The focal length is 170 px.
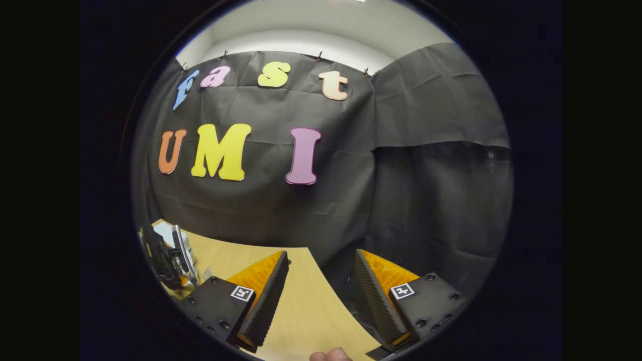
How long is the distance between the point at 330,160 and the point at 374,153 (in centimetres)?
34.6

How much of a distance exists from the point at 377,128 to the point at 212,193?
1103 millimetres

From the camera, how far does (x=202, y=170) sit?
61.9cm

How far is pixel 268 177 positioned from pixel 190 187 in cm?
43.9

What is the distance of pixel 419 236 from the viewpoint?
27.37 inches

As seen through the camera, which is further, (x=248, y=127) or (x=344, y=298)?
(x=344, y=298)

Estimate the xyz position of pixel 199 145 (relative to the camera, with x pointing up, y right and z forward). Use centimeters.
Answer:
(21.9, -63.3, 60.2)

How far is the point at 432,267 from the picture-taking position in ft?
1.884

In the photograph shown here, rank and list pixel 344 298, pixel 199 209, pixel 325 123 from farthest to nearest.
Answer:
pixel 344 298 → pixel 325 123 → pixel 199 209

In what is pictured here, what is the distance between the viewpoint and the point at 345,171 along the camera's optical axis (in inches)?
36.04

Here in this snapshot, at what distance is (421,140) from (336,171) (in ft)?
1.749

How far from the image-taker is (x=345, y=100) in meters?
0.896

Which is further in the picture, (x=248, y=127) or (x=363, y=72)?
(x=363, y=72)

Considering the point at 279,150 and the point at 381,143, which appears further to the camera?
the point at 381,143

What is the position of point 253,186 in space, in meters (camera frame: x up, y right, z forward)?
(-0.016, -0.334, 0.703)

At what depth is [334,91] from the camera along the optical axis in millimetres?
863

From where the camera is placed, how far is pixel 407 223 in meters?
0.772

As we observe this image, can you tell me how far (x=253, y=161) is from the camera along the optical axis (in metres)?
0.707

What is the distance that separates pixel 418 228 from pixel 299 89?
112.5 cm

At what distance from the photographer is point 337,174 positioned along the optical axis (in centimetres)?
89.2

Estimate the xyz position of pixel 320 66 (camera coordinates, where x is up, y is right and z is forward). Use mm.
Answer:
(950, -20, 832)

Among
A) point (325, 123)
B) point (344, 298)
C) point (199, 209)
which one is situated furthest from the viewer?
point (344, 298)

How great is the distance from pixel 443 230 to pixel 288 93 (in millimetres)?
1196
